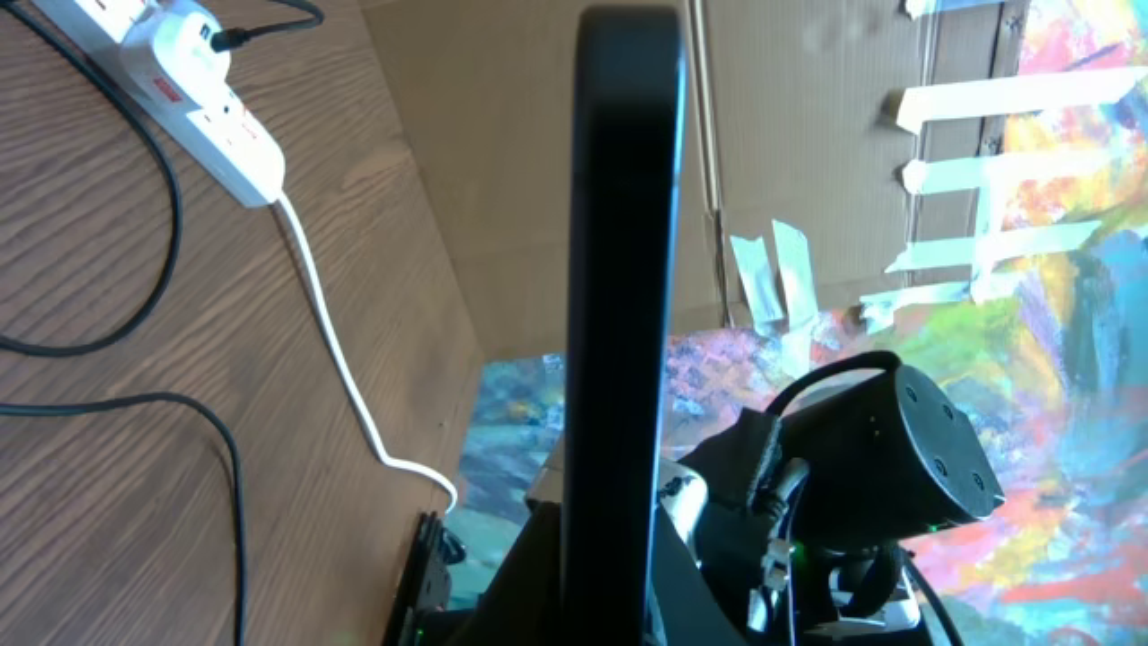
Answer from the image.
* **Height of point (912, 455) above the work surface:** 38.8cm
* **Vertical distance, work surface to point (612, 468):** 30.6cm
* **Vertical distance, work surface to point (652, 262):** 31.3cm
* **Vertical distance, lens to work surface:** 31.2cm
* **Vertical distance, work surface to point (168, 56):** 5.1cm
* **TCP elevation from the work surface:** 29.3cm
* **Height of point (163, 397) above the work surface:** 0.0cm
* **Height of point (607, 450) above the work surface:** 30.5cm
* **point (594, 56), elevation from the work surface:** 31.1cm
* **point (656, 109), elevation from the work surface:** 31.5cm
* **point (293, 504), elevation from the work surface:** 0.0cm
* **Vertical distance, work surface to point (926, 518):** 39.0cm
